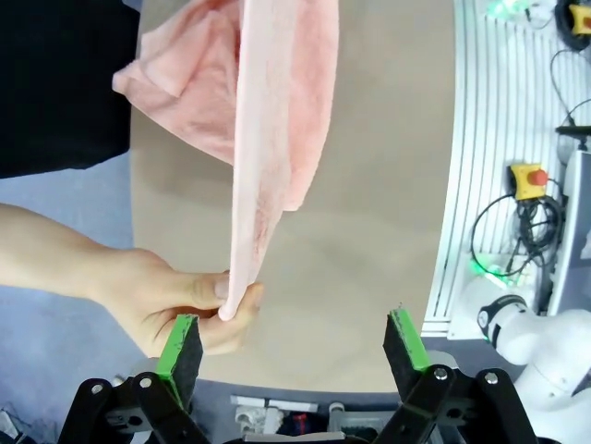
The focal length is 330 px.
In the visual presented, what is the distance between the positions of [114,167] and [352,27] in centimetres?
139.0

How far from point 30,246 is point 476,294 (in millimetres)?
837

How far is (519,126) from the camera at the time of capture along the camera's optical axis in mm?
661

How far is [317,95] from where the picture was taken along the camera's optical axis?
0.527m

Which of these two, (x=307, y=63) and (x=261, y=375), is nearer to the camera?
(x=307, y=63)

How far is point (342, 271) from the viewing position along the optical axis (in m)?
0.620

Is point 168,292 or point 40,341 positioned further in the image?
point 40,341

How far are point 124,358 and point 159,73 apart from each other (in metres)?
1.852

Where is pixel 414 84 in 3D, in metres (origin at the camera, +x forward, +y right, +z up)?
(0.530, 0.210, 0.252)

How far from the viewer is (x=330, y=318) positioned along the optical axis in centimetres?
64.5

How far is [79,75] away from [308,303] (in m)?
0.601

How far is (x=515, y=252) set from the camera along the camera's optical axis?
2.354 ft

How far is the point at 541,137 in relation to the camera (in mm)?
664

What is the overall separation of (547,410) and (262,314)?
58.1 cm

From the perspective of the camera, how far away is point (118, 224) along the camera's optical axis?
5.098 feet

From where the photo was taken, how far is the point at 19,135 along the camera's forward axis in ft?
1.212

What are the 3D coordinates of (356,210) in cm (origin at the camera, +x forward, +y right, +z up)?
(59.0, 11.0, 3.1)

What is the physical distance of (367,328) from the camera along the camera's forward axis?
2.124 ft

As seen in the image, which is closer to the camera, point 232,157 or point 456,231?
point 232,157

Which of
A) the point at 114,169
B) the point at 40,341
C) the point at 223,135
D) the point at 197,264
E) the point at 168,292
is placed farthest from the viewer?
the point at 40,341

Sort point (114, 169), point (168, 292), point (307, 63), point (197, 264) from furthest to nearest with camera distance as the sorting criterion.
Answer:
1. point (114, 169)
2. point (197, 264)
3. point (307, 63)
4. point (168, 292)

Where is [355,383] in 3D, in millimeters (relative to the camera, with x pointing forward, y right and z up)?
(683, 136, -346)

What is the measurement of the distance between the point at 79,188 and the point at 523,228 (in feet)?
6.232
